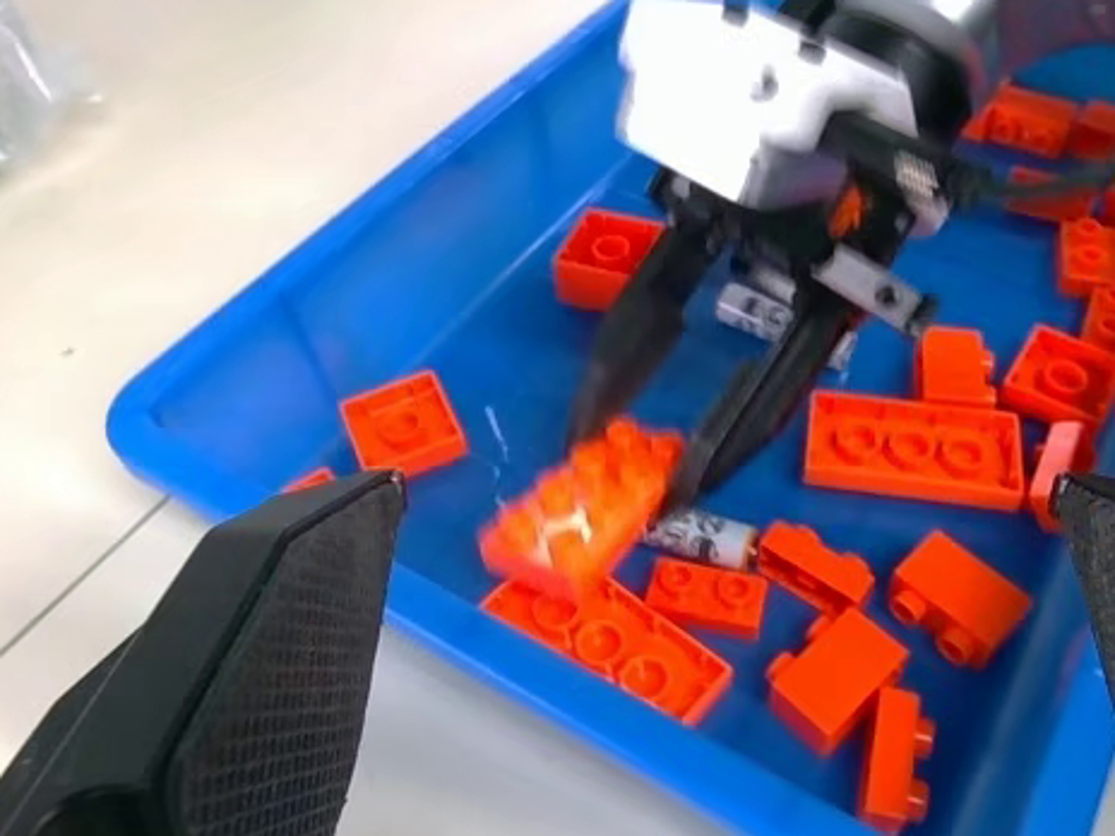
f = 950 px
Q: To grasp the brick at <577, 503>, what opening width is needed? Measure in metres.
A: 0.029 metres or so.
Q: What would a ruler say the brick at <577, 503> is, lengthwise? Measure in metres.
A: I'd guess 0.054 metres.
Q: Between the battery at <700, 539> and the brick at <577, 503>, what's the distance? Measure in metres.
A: It's about 0.035 metres.
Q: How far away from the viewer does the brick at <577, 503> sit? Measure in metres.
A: Close to 0.237 metres.
